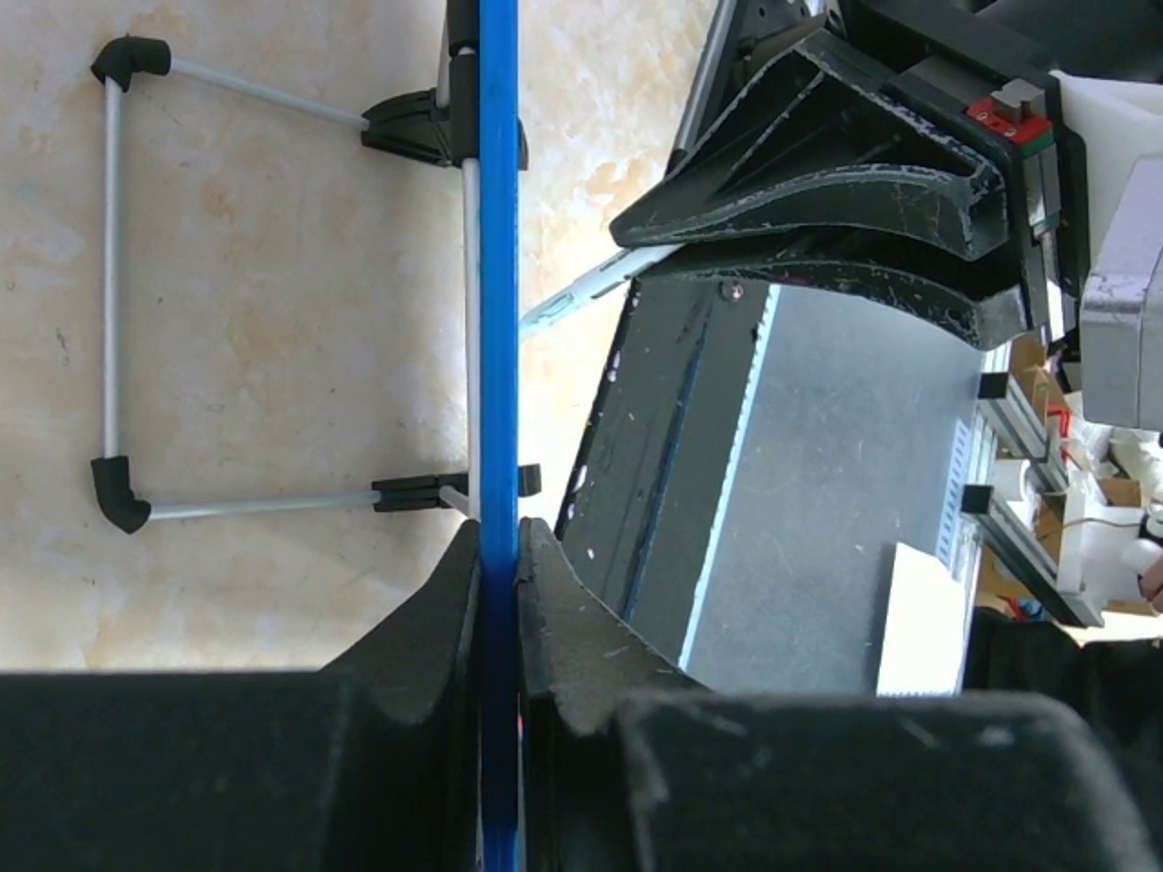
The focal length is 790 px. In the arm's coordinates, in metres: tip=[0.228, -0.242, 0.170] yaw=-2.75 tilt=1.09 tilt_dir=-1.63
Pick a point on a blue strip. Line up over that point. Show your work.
Blue strip: pixel (498, 435)
Spot straight below the gripper: (206, 511)
Gap right in the image: about -0.022 m, after correcting for the viewing angle (in raw pixels, the point is right of the landing spot)
Gap up in the image: about 0.018 m
Image right, in the arm's axes = (cos(yaw), sin(yaw)) = (cos(-2.75), sin(-2.75)) = (-0.924, -0.382)
Image up, in the arm's axes = (-sin(yaw), cos(yaw)) = (0.382, -0.924)
Move = gap right * image right + gap up * image up = -0.022 * (-0.924, -0.382) + 0.018 * (0.382, -0.924) = (0.027, -0.008) m
Target = tip + move = (0.228, -0.242) + (0.027, -0.008) = (0.255, -0.250) m
Length of the move = sqrt(0.027^2 + (-0.008)^2) = 0.028 m
Lined up to begin with (within 0.02 m)? 0.028 >= 0.02, so no
